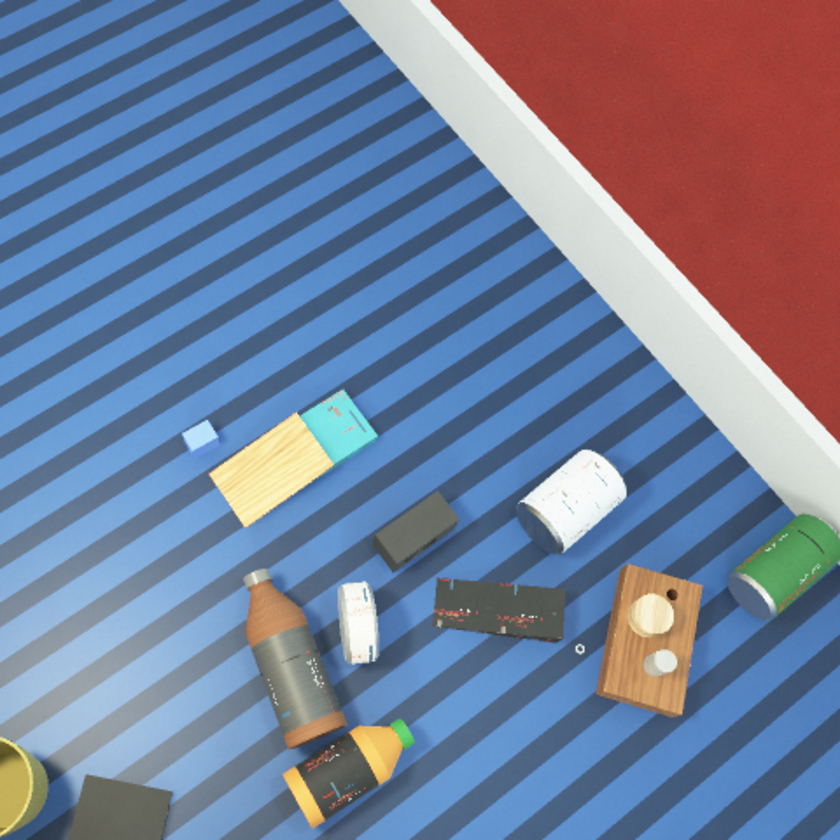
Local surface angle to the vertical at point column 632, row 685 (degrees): 90 deg
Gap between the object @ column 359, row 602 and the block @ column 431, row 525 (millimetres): 39 millimetres
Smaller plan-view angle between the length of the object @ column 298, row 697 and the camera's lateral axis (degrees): 66 deg
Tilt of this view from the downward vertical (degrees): 22 deg
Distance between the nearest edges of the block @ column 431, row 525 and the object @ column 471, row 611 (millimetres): 33 millimetres
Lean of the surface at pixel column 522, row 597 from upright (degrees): 78 deg
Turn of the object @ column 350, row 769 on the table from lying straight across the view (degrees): 33 deg
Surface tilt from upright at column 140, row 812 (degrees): 90 deg
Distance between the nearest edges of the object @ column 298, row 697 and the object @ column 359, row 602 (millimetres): 23 millimetres
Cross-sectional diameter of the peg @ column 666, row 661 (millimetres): 23 millimetres
